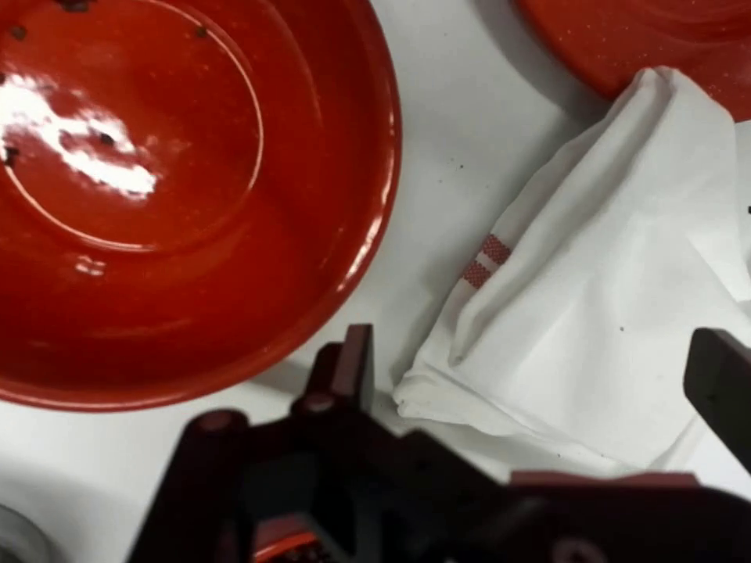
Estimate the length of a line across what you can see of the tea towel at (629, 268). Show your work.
Actual size ≈ 17.4 cm
Opposite edges: (516, 435), (732, 119)
Size in the image = √((732 − 516)² + (435 − 119)²) = 383 px
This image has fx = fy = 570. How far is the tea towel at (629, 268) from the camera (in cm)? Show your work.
Distance from the camera = focal length × actual size / size in the image = 570 × 17.4 / 383 = 25.9 cm
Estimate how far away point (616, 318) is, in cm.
24.2
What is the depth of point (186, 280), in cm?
22.2
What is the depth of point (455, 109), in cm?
24.4
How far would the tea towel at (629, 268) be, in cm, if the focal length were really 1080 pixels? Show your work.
Distance from the camera = focal length × actual size / size in the image = 1080 × 17.4 / 383 = 49.1 cm
